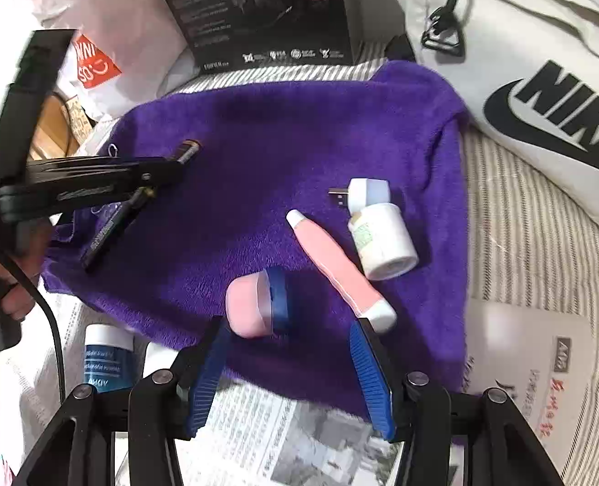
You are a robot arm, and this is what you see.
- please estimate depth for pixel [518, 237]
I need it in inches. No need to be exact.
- 6 in
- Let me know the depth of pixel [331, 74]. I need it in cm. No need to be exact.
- 26 cm
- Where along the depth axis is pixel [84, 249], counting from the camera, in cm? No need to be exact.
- 22 cm
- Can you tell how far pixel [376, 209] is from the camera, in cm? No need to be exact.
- 14 cm
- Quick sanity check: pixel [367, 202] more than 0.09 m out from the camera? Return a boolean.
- True
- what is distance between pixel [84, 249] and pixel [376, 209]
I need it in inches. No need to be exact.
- 10 in
